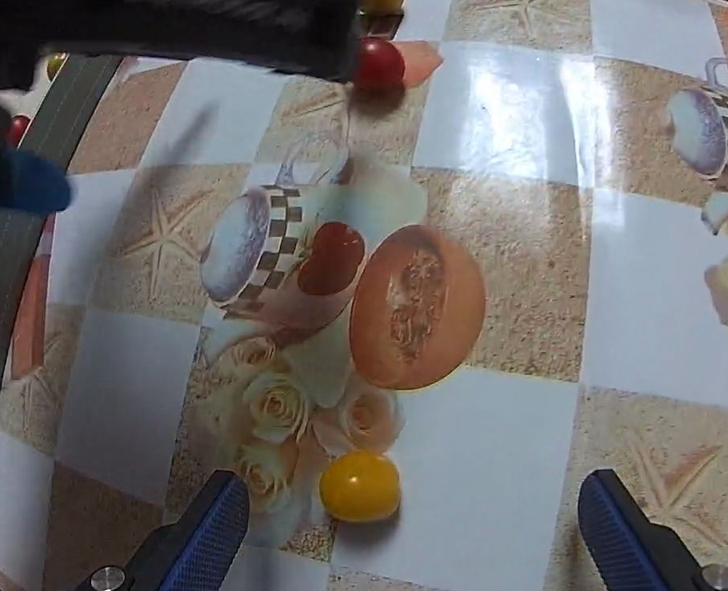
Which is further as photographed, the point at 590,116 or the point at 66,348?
the point at 66,348

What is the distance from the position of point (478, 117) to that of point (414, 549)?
5.82 inches

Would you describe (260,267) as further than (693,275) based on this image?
Yes

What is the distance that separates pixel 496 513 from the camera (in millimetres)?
126

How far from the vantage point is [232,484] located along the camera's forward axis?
0.109 metres

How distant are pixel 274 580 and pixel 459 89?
0.185m

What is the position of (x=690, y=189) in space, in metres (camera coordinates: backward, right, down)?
(-0.141, 0.111, -0.040)

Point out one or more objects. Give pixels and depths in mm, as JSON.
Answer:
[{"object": "desk", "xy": [664, 298], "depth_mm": 132}, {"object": "yellow tomato", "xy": [358, 485], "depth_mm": 122}]

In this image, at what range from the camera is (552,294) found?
142 mm

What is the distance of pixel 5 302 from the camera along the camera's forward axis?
0.196m

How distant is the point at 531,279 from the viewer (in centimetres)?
14.5

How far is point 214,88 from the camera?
0.695 feet

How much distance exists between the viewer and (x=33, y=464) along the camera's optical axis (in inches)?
6.83

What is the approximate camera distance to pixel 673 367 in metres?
0.125

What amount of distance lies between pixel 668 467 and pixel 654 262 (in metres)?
0.064

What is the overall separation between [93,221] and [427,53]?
0.166 metres

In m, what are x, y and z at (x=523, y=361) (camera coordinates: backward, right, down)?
(-0.138, 0.047, 0.019)

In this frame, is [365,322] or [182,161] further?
[182,161]
